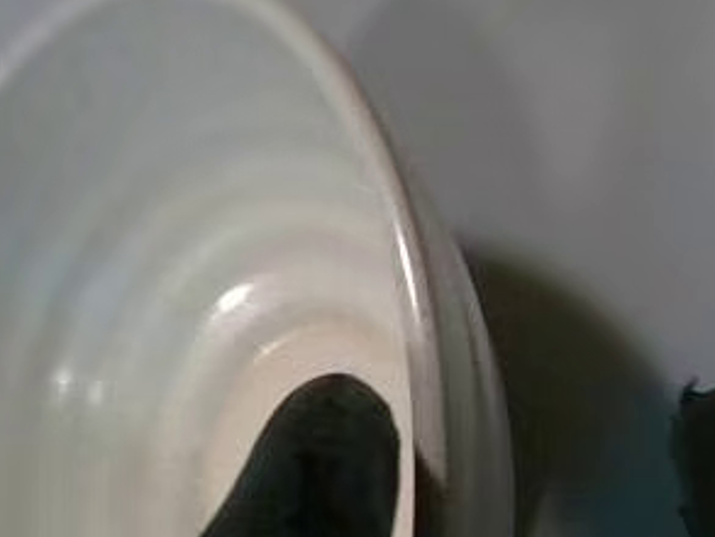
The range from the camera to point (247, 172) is 17.3 cm.
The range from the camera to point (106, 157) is 17.8 cm.
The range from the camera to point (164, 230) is 18.4 cm.
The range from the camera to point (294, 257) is 17.8 cm.
